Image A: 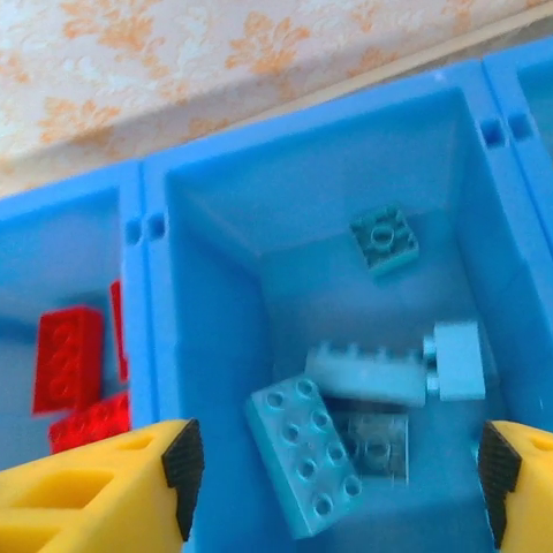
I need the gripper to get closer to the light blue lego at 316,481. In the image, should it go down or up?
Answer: Down
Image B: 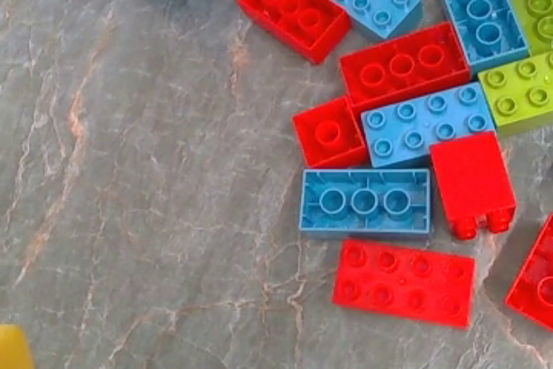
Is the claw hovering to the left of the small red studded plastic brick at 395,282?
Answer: Yes
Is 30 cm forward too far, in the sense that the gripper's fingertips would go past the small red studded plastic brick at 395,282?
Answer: Yes
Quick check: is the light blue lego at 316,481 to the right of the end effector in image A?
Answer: No
